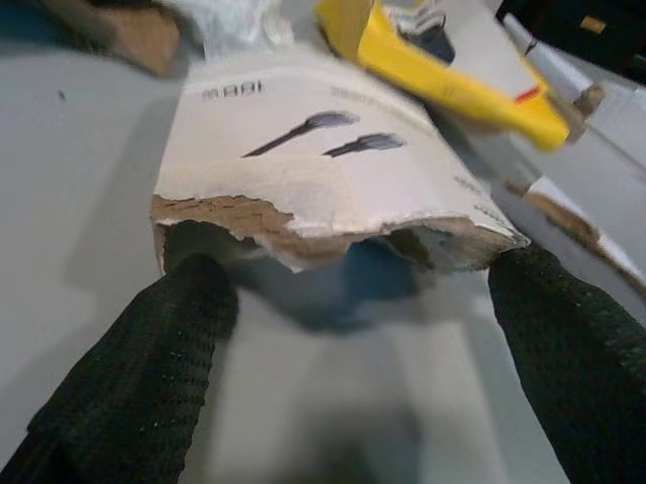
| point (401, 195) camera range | 85 millimeters. |
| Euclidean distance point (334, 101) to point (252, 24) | 112 millimeters. |
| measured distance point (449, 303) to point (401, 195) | 57 millimeters. |
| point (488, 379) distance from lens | 112 millimeters. |
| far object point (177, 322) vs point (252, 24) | Point (252, 24). |
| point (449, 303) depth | 128 millimeters. |
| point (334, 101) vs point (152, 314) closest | Point (152, 314). |
